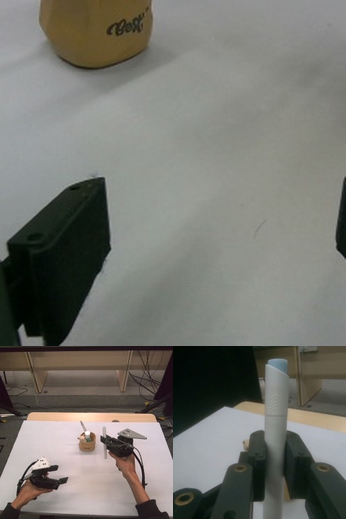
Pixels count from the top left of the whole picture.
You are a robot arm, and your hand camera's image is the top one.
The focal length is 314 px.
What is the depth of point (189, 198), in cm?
18.5
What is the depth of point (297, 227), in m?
0.187
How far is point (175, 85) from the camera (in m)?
0.247
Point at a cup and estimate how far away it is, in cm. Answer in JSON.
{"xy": [94, 34], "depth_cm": 21.5}
